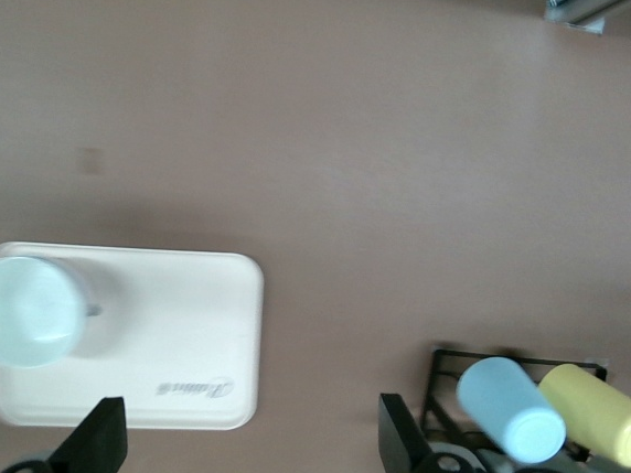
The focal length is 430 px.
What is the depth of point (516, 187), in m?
0.513
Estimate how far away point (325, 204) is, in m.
0.501
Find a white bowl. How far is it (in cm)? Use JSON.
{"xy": [19, 310], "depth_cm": 47.8}
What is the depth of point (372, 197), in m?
0.504
